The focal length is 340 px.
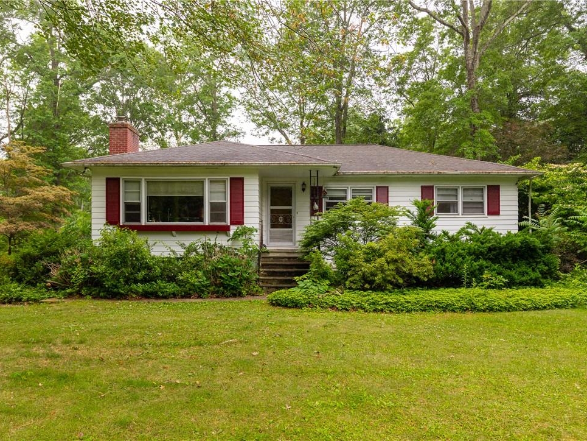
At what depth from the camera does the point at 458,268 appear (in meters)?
8.40

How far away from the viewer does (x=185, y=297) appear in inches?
325

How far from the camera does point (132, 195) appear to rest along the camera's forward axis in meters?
10.1

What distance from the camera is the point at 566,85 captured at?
59.1ft

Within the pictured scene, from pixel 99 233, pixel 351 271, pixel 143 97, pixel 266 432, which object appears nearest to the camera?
pixel 266 432

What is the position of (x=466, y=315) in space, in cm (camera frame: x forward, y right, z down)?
(662, 332, 182)

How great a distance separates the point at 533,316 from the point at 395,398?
469 cm

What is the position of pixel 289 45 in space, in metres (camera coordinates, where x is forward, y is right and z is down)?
(5.30, -0.06, -2.71)

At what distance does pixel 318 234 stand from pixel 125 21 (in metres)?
5.99

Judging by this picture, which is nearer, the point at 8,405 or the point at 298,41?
the point at 8,405

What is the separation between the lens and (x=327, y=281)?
8.12 metres

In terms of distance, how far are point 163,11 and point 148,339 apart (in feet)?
16.0

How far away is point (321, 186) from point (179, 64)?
670cm

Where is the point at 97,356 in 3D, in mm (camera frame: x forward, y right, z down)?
(4226, -2457, 1694)

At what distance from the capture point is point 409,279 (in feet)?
27.6

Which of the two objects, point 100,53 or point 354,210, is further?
point 354,210

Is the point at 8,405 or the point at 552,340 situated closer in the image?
the point at 8,405

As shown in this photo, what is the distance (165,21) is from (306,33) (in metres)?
2.27

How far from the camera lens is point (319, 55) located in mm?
5379

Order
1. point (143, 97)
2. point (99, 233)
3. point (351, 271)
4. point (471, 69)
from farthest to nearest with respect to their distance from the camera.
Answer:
point (143, 97) > point (471, 69) > point (99, 233) > point (351, 271)

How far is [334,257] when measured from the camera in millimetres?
8496

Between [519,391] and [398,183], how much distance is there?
8860mm

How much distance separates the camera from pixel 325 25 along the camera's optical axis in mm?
5995
